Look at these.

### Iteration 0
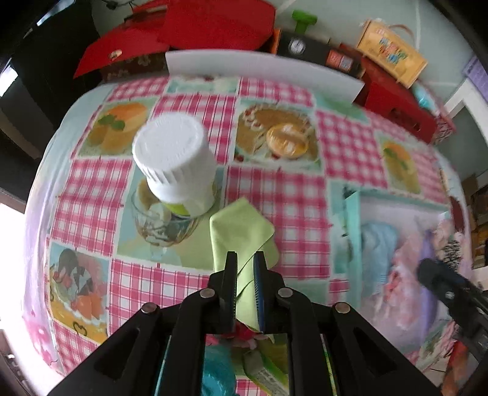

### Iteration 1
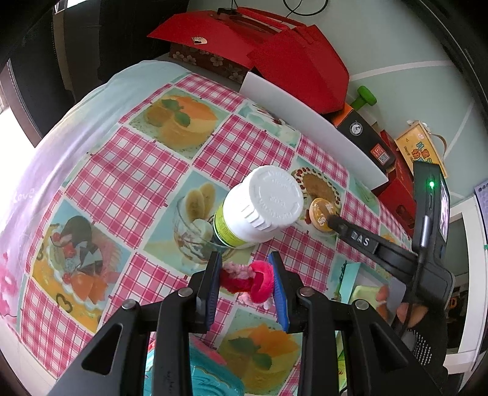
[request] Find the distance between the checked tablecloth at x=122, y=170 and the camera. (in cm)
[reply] 19.0 centimeters
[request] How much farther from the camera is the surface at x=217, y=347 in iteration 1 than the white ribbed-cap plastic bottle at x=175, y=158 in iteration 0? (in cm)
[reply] 6.6 centimeters
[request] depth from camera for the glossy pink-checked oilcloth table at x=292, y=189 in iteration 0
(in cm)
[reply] 21.4 centimeters
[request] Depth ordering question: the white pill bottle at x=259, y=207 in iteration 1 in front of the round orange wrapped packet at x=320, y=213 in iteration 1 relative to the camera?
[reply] yes
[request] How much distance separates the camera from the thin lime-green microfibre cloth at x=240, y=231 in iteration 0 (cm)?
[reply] 19.0 centimeters
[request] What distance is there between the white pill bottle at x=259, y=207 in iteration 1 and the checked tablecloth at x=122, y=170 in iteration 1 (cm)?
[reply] 17.6 centimeters
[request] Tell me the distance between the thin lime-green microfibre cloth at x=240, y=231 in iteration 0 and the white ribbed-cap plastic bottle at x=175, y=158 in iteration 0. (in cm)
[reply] 10.9 centimeters
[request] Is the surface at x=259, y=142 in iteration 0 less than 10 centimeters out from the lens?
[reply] no
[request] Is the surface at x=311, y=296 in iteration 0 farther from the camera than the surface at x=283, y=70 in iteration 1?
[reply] no
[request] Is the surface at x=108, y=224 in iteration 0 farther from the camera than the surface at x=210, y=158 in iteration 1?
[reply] no
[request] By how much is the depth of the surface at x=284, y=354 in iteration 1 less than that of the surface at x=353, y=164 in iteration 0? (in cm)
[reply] 4.8 centimeters
